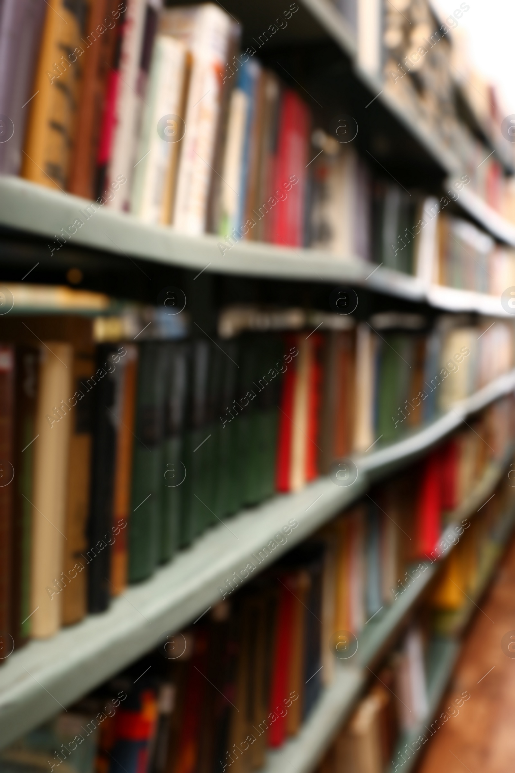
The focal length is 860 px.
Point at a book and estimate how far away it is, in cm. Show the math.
Pixel: (23, 489)
Edges: (18, 644), (28, 348)
Size in the image = √((28 - 18)² + (644 - 348)²) = 296 px
Actual size ≈ 23.6 cm
Distance from the camera = focal length · actual size / size in the image = 860 · 23.6 / 296 = 68.6 cm
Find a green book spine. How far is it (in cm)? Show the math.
Pixel: (147, 464)
Edges: (138, 580), (152, 342)
Size in the image = √((152 - 138)² + (580 - 342)²) = 238 px
Actual size ≈ 22.3 cm
Distance from the camera = focal length · actual size / size in the image = 860 · 22.3 / 238 = 80.6 cm
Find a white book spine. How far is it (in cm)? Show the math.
Pixel: (151, 137)
Edges: (146, 222), (171, 38)
Size in the image = √((171 - 146)² + (222 - 38)²) = 186 px
Actual size ≈ 17.3 cm
Distance from the camera = focal length · actual size / size in the image = 860 · 17.3 / 186 = 80.0 cm
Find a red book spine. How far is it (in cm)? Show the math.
Pixel: (290, 172)
Edges: (287, 243), (293, 92)
Size in the image = √((293 - 287)² + (243 - 92)²) = 151 px
Actual size ≈ 18.9 cm
Distance from the camera = focal length · actual size / size in the image = 860 · 18.9 / 151 = 107.6 cm
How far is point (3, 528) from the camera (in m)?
0.652
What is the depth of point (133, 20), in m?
0.758
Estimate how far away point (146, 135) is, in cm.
79.4
